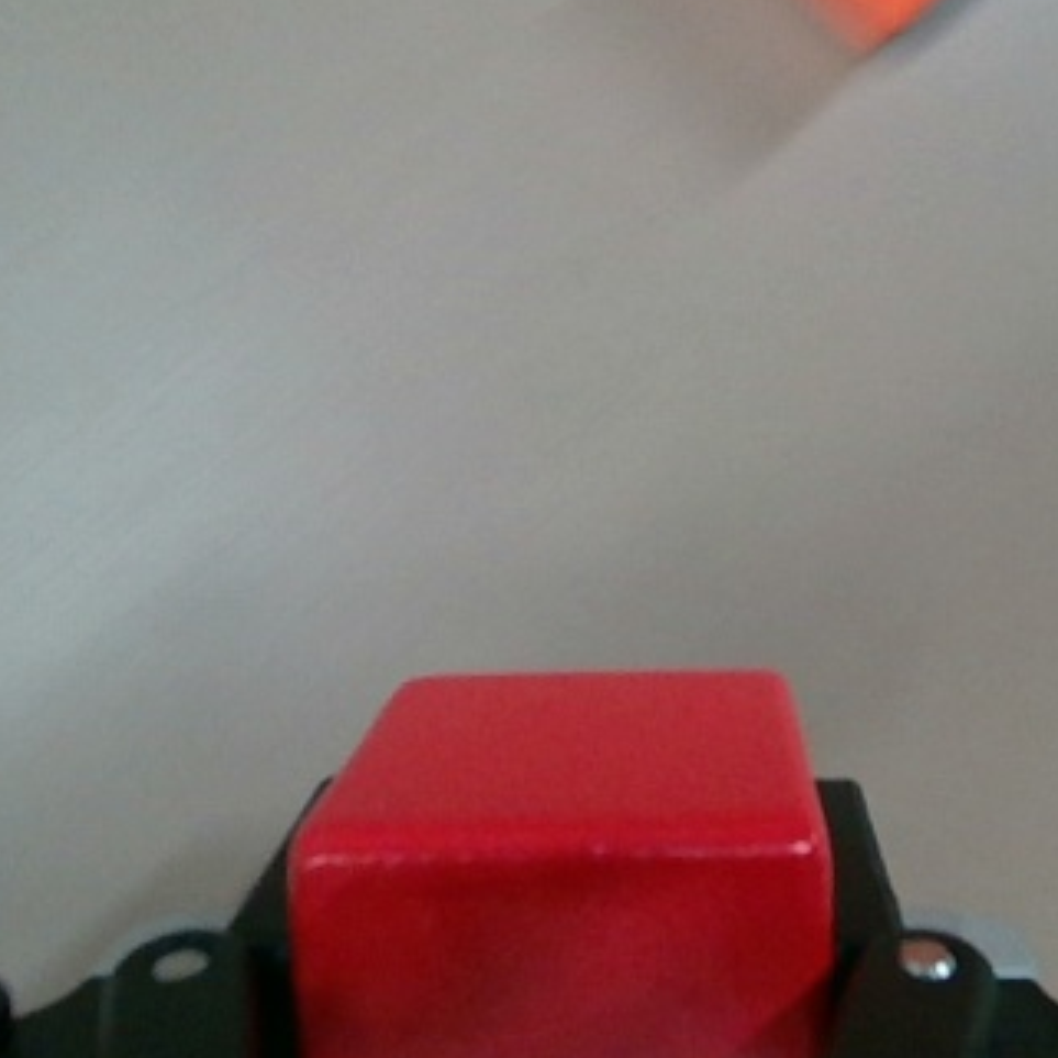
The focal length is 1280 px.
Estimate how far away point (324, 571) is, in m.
0.209
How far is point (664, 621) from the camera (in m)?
0.228
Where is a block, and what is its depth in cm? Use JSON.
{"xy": [565, 875], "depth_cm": 10.9}
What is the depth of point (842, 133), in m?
0.270
